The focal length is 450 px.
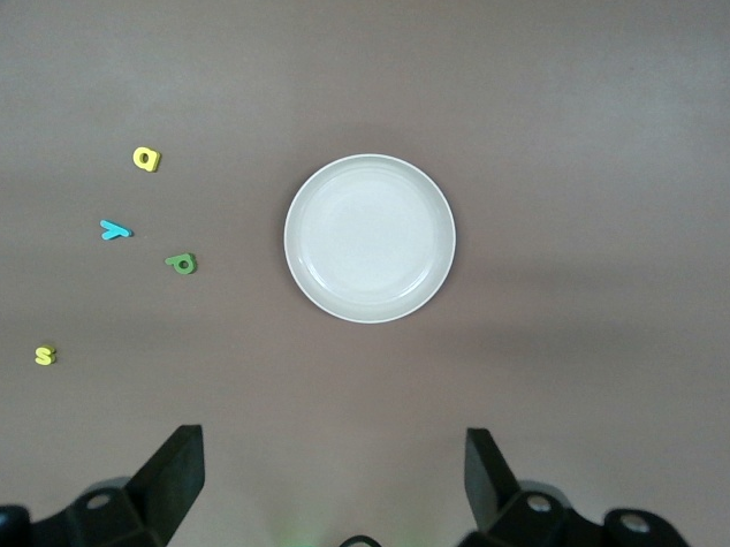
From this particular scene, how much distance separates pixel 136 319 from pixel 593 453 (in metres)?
0.641

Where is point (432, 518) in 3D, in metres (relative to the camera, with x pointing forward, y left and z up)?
(0.640, -0.098, -0.356)

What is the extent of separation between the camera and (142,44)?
0.491 metres

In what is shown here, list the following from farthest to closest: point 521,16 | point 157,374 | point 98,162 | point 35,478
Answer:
1. point 35,478
2. point 157,374
3. point 98,162
4. point 521,16

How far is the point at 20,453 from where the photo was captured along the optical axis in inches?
24.35

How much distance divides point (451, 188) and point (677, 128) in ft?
0.875

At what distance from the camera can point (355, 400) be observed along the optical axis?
23.40 inches

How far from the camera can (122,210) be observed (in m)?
0.535

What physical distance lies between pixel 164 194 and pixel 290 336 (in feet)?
0.759

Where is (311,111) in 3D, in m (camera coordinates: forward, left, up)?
(0.506, 0.061, 0.184)

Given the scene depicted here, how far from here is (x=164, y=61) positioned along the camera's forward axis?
1.622 feet

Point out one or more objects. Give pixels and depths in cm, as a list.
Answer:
- beige plate [370,237]: 53.7 cm

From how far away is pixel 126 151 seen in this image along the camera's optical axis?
51.8 cm

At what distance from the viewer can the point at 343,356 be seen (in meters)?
0.579

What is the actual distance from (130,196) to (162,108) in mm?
110

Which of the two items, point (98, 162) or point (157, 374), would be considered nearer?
point (98, 162)

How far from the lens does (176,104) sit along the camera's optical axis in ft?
1.657

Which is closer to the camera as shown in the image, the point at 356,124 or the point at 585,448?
the point at 356,124
